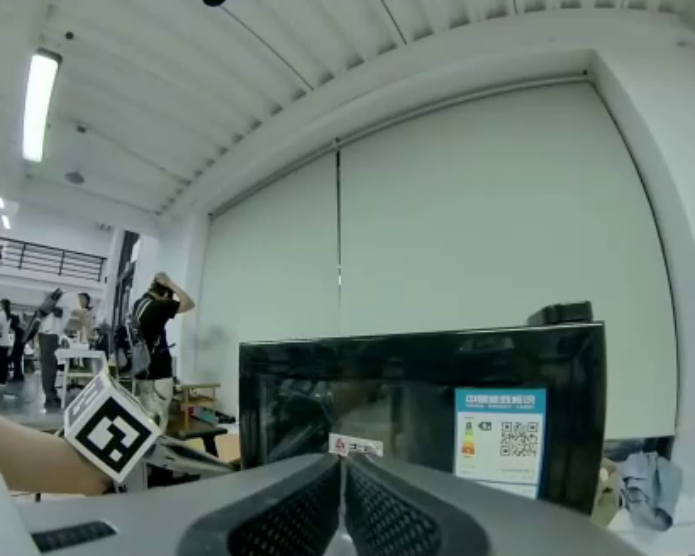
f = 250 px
what depth is the spot at pixel (160, 231) at
10.8 ft

what depth is the spot at pixel (121, 250) at
19.6 ft

what depth is the spot at pixel (117, 304) at
18.3 ft

what depth is the spot at pixel (521, 217) at
3.7 ft

